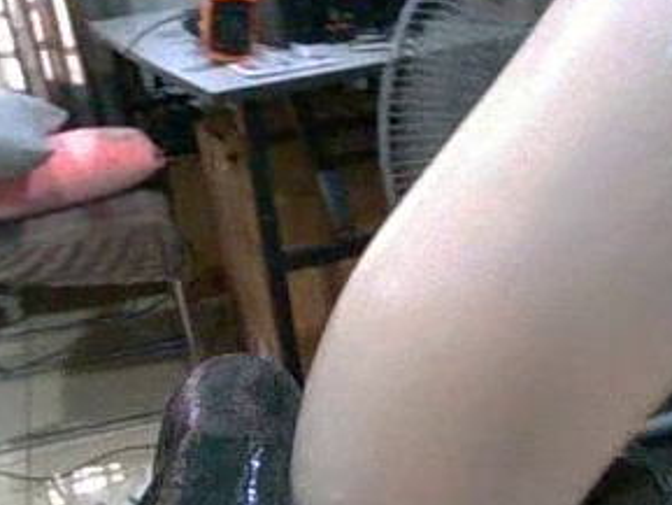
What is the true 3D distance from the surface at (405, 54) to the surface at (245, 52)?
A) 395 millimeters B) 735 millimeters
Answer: A
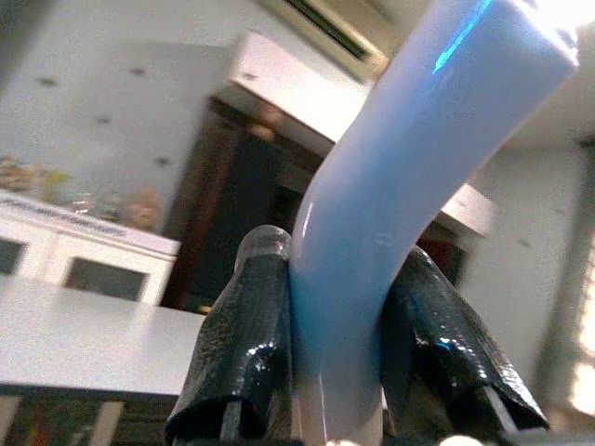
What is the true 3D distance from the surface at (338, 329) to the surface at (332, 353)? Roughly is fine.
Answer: 6 millimeters
